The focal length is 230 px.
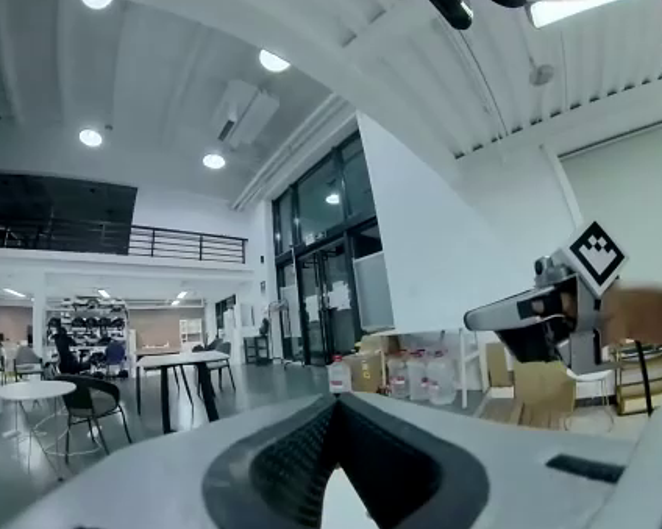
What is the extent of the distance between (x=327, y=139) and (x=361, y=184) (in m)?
1.264

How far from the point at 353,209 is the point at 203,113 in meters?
4.365

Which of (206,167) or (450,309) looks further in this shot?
(206,167)

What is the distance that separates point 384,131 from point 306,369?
472.6 centimetres

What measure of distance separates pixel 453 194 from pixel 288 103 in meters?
4.331

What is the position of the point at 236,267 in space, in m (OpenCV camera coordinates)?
(-2.778, 0.076, 6.649)

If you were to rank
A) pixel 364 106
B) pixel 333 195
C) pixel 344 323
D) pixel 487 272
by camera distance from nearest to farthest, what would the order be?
pixel 364 106
pixel 487 272
pixel 344 323
pixel 333 195

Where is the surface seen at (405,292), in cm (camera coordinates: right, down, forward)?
(103.0, 38.6, 316.2)

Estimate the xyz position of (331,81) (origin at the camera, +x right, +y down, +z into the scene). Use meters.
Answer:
(0.003, -1.168, 1.302)

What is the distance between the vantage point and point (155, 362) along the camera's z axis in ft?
4.912

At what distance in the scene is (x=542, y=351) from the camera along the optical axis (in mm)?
212

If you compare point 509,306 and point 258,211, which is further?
point 258,211

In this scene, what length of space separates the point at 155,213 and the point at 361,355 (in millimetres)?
6487

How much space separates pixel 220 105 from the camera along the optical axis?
407.4cm

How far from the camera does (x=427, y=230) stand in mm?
2977

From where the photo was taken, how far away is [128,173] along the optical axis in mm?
5055

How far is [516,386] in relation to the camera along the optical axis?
189.3 cm

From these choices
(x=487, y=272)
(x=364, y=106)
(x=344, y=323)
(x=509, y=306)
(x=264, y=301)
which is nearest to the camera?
(x=509, y=306)

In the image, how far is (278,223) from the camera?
6566 millimetres

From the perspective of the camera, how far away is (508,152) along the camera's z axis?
7.216 feet

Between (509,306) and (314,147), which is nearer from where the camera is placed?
(509,306)

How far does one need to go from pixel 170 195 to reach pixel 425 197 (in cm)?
672.0

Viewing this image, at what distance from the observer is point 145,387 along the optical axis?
330.4 centimetres
